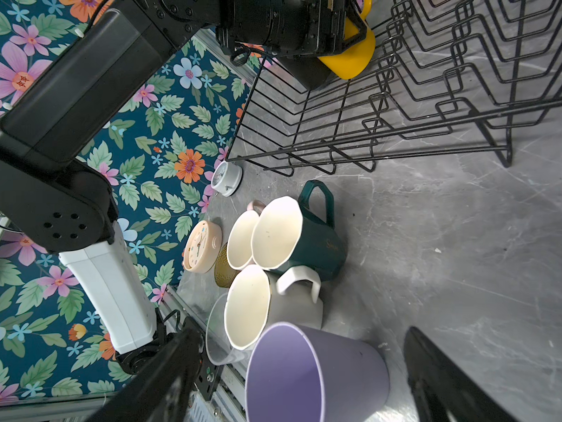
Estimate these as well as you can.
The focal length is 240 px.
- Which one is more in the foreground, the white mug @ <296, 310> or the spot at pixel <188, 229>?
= white mug @ <296, 310>
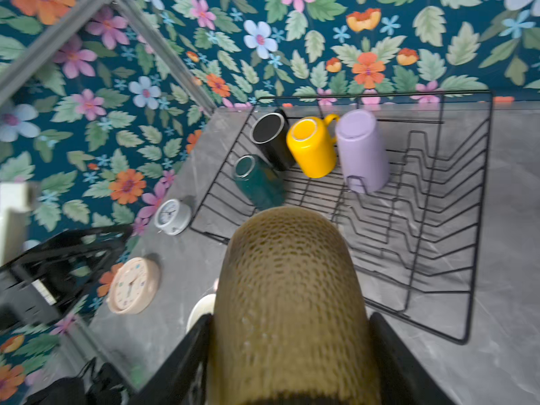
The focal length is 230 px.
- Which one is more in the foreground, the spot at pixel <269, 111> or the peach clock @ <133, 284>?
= peach clock @ <133, 284>
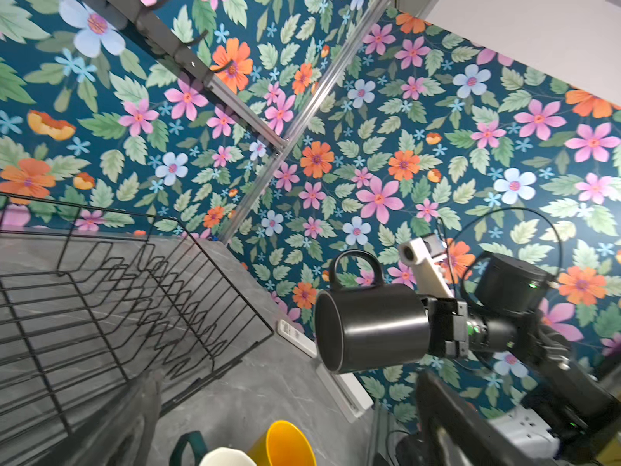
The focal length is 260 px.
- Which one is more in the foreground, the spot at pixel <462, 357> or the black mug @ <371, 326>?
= black mug @ <371, 326>
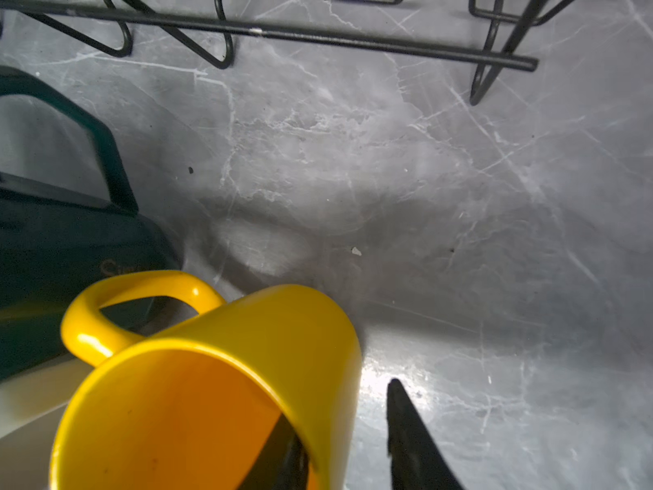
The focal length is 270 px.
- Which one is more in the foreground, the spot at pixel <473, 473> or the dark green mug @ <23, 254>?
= dark green mug @ <23, 254>
